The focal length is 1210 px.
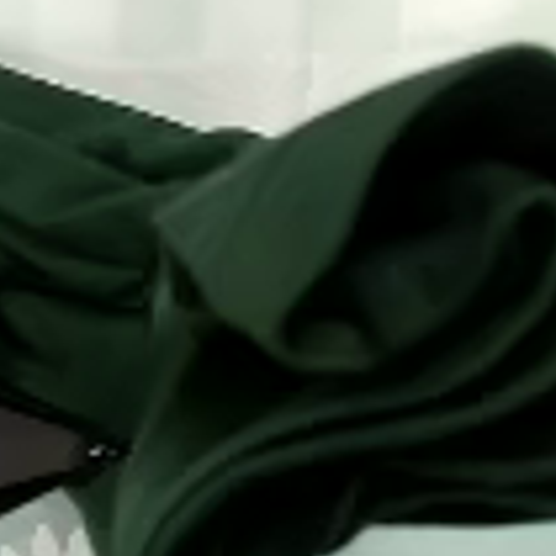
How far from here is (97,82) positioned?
0.49 meters

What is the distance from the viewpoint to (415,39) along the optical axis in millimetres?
435

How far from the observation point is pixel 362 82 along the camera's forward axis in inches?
17.46

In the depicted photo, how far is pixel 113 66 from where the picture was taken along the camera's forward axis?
485mm

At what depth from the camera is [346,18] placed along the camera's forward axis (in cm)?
44.5

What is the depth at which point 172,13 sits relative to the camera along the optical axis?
47.4 cm

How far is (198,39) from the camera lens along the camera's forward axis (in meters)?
0.47

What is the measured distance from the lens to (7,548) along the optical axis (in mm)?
507

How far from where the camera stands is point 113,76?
1.592 feet
